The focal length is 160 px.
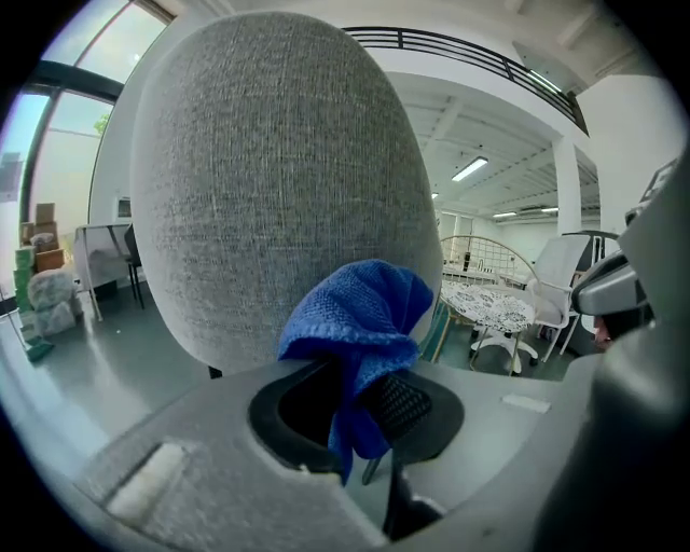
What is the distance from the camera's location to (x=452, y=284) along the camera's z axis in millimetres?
681

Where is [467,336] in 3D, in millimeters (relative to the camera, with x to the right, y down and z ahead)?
(939, 490, 1050)

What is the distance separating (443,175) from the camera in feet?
10.834

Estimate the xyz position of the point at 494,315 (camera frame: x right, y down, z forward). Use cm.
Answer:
(48.5, 13.6, 41.7)

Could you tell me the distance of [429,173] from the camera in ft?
11.126

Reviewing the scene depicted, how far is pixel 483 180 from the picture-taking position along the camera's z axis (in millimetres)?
2934

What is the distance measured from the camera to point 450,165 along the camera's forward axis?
2.785 metres

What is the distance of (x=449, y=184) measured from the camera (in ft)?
12.337

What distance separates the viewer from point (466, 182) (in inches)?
132.27

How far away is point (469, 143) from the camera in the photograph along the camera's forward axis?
190.3 centimetres

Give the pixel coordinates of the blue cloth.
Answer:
(361,323)
